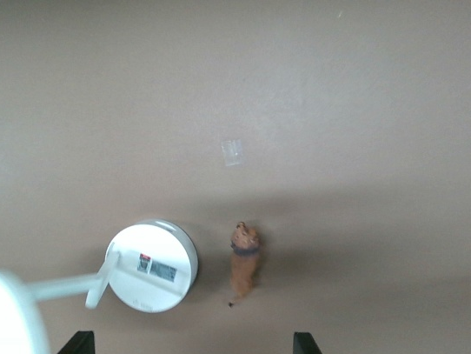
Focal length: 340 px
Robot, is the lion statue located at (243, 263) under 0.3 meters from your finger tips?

Yep

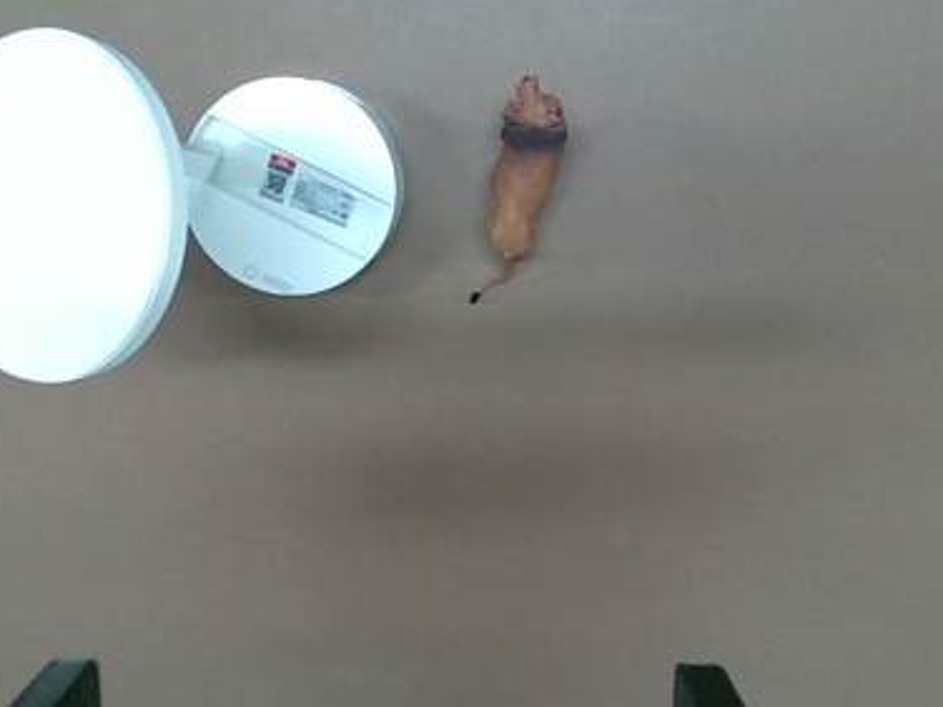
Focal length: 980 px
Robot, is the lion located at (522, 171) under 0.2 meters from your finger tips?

Nope

